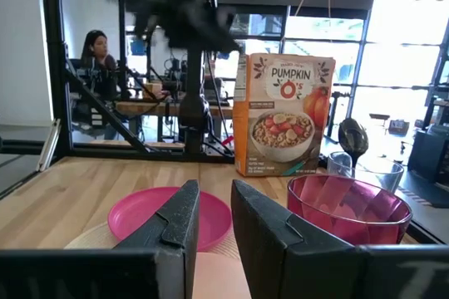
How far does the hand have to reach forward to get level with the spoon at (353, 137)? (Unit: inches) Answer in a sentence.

Along where the gripper points, the separation between its tips and the spoon at (353, 137) is 10.7 inches.

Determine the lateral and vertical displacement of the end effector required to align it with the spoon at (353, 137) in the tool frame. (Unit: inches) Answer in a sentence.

The sideways and vertical offset from the gripper's axis to the spoon at (353, 137) is 8.6 inches right and 2.5 inches down.

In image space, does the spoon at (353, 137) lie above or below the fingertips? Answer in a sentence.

In the picture, the spoon at (353, 137) is above the fingertips.

